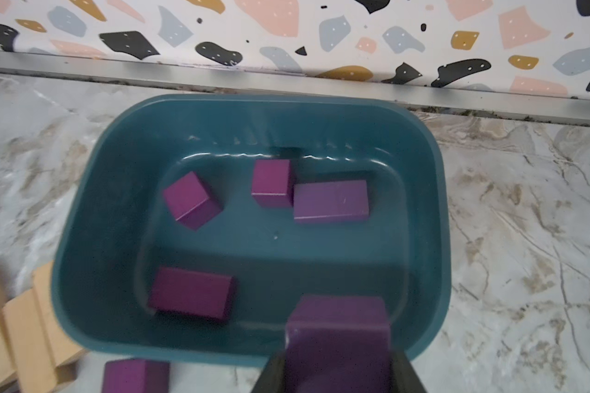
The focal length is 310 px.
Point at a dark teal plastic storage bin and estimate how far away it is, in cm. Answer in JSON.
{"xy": [92, 204], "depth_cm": 21.6}
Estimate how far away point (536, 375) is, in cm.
22.1
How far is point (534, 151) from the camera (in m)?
0.277
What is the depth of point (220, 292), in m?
0.229
